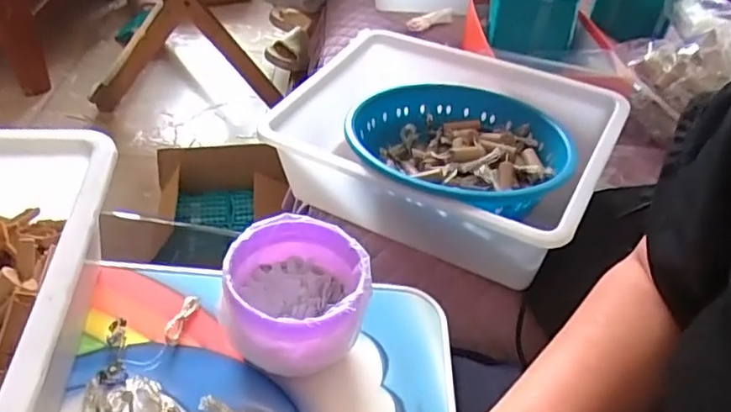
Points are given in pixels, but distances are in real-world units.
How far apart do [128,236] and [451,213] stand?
673 mm

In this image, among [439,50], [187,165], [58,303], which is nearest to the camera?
[58,303]

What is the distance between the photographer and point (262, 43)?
6.381 feet

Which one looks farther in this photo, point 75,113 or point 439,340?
point 75,113

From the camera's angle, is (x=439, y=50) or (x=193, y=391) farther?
(x=439, y=50)

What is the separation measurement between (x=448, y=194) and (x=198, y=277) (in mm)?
256

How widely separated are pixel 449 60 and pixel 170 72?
1277 millimetres

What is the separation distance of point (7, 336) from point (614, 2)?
122.1cm

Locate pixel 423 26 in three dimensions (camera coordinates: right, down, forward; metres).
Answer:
(0.114, -0.351, 1.121)

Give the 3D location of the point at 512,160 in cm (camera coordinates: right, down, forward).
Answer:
(18.4, -5.7, 71.8)

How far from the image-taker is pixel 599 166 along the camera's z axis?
2.021ft

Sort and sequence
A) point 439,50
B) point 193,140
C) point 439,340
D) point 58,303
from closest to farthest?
1. point 58,303
2. point 439,340
3. point 439,50
4. point 193,140

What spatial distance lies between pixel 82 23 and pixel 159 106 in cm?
34.7

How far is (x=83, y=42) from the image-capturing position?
1.699 metres

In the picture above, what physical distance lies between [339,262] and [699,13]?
85.4 cm

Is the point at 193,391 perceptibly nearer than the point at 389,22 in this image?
Yes

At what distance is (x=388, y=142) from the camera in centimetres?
77.0

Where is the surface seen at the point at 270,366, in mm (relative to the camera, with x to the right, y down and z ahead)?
(-71, 120, 430)

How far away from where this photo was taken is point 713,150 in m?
0.298

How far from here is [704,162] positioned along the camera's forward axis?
0.308 metres

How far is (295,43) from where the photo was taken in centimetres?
161.4

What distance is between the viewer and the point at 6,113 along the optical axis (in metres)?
1.585

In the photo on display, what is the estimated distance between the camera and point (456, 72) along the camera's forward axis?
30.95 inches
